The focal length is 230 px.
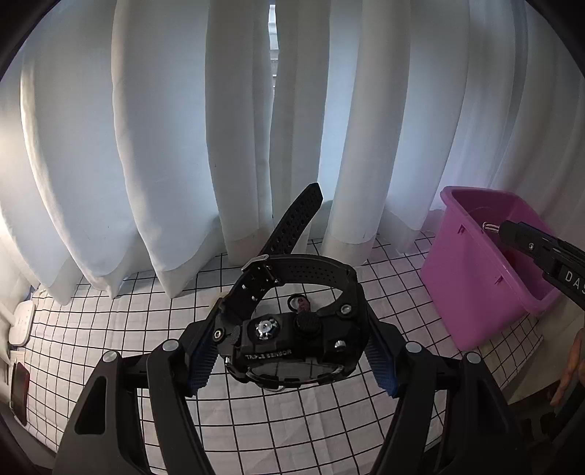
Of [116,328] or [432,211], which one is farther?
[432,211]

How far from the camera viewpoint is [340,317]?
0.078 m

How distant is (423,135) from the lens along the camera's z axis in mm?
298

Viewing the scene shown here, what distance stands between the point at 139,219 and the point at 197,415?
0.279m

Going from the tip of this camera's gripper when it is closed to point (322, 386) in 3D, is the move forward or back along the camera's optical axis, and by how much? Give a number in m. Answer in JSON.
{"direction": "forward", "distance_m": 0.132}

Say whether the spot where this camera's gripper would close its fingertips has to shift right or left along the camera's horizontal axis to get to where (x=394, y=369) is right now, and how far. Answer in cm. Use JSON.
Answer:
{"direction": "right", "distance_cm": 3.7}

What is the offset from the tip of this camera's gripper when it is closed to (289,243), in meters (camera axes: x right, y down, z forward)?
(-0.002, -0.035, 0.012)

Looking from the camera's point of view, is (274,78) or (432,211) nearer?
(274,78)

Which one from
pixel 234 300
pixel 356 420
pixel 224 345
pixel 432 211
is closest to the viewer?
pixel 224 345

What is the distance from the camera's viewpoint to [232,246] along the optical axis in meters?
0.377

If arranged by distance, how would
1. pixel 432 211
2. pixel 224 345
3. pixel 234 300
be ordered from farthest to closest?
pixel 432 211 > pixel 234 300 > pixel 224 345

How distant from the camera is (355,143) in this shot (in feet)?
0.853

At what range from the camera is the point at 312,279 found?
4.75 inches

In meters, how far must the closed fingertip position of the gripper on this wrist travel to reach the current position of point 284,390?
0.207

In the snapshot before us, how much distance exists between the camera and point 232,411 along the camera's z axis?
23.0cm

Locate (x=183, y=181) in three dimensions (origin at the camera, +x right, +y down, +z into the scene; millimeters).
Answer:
(-149, -87, 272)

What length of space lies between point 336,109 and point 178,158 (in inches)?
9.01

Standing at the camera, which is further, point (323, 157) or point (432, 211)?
point (432, 211)

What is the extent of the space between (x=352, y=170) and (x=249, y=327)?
263mm

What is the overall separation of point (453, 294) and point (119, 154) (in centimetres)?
51.2

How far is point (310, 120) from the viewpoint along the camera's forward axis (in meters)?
0.249

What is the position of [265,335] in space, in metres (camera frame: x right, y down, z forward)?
(-0.009, 0.032, 0.074)

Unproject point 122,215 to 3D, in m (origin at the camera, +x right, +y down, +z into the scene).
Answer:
(-0.301, -0.052, 0.311)

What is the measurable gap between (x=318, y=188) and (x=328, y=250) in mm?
251

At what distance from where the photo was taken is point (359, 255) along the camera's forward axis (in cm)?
39.6

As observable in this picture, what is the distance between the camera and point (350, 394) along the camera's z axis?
0.252 metres

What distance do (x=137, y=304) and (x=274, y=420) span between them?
0.309 metres
